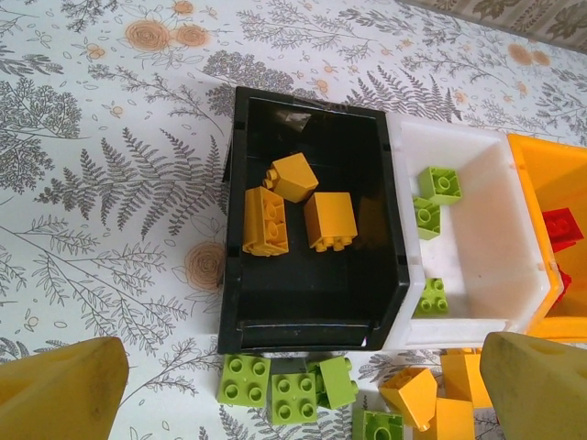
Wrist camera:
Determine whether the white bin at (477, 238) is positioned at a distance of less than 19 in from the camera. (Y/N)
Y

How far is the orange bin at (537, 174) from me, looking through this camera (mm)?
368 mm

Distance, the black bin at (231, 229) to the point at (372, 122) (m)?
0.147 m

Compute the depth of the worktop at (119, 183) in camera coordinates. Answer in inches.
11.2 in

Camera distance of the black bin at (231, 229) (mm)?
215 mm

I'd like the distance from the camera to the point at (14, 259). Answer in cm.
24.6 cm

